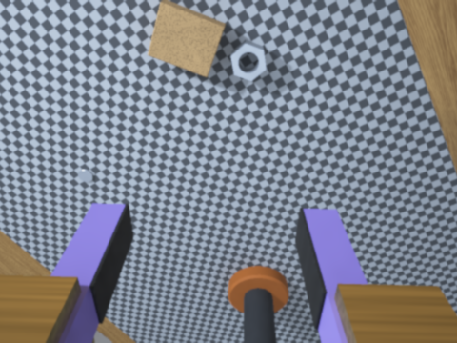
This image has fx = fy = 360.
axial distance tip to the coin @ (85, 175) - 30.4 centimetres
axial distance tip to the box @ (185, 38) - 27.5 centimetres
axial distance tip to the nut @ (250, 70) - 28.5 centimetres
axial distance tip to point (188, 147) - 30.1 centimetres
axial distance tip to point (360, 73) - 29.4 centimetres
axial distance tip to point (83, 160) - 30.5 centimetres
